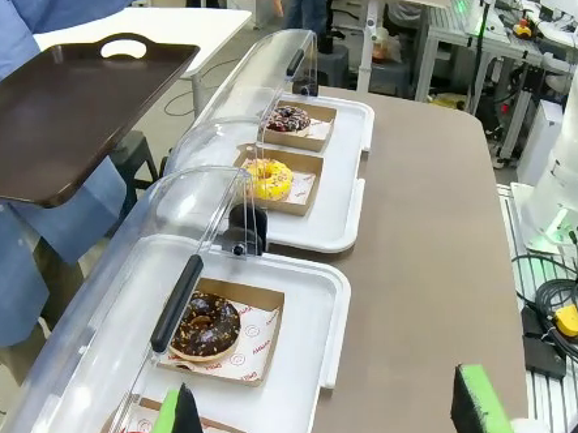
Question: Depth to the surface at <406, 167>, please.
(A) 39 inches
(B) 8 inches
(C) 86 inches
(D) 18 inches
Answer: (A) 39 inches

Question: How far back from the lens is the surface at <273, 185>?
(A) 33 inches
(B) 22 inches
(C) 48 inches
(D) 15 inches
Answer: (A) 33 inches

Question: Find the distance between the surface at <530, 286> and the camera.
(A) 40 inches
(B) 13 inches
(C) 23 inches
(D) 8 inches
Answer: (A) 40 inches

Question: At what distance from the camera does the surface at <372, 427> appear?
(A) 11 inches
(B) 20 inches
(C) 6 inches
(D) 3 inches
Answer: (B) 20 inches

